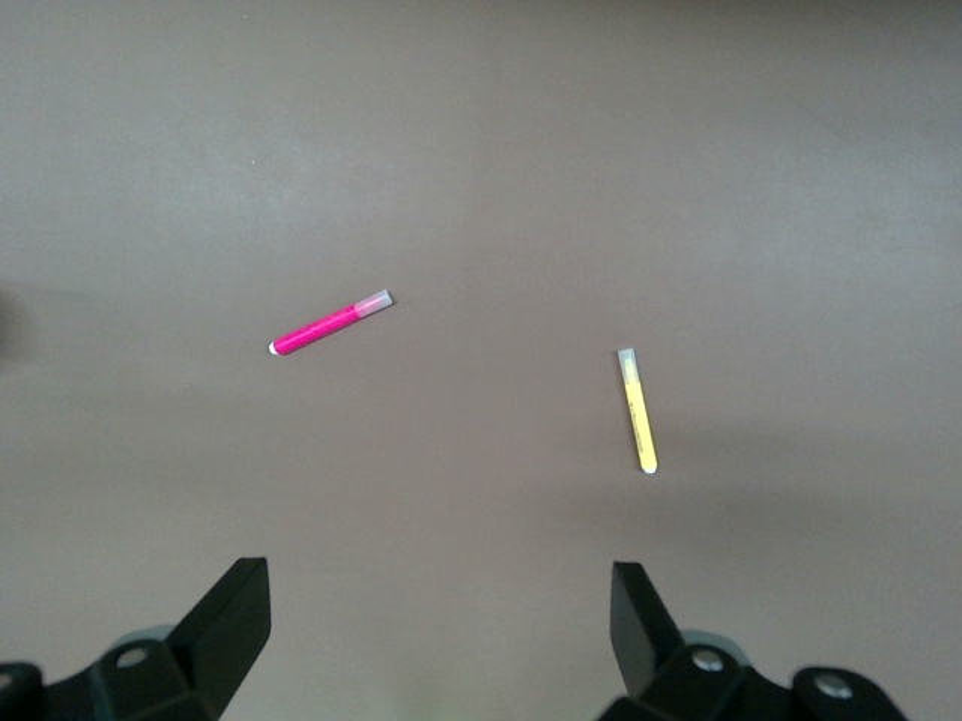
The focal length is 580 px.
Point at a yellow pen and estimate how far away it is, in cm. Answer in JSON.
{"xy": [626, 356], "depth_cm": 58.9}
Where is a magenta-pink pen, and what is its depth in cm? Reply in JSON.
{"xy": [379, 301], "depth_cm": 57.9}
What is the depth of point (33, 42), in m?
0.553
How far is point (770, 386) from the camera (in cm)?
59.6
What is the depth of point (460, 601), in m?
0.632
